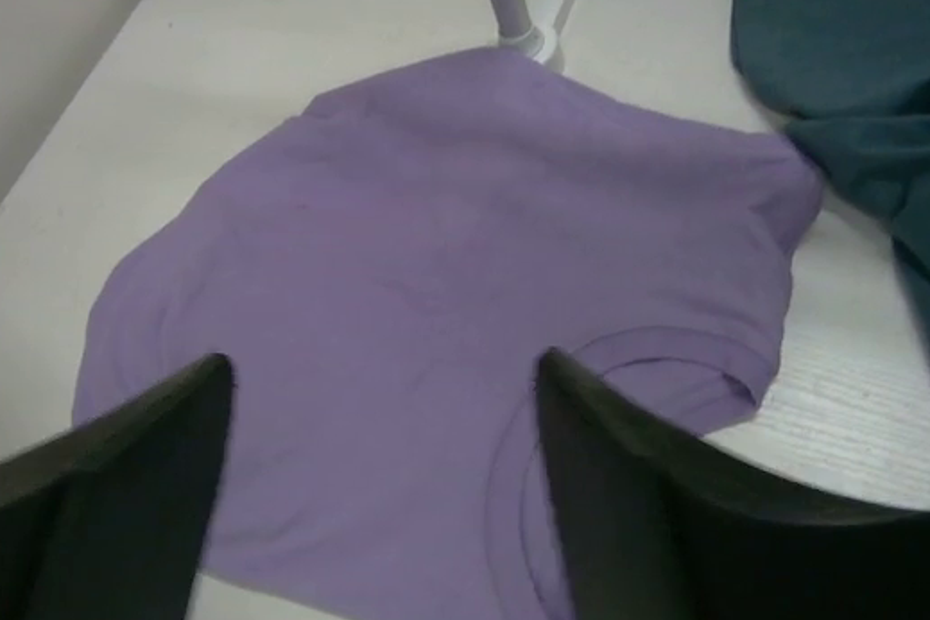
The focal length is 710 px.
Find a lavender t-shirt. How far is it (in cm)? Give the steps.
Pixel: (461, 214)
Edge pixels: (336, 611), (533, 63)
Span in pixels = √((533 − 336)² + (611 − 63)²) = 582 px
Physical span ≈ 38.9 cm
Depth = focal length × physical span ÷ span in pixels = 710 × 38.9 ÷ 582 = 47.5 cm
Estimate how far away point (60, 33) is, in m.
0.791
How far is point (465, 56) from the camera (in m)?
0.534
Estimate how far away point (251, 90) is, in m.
0.672
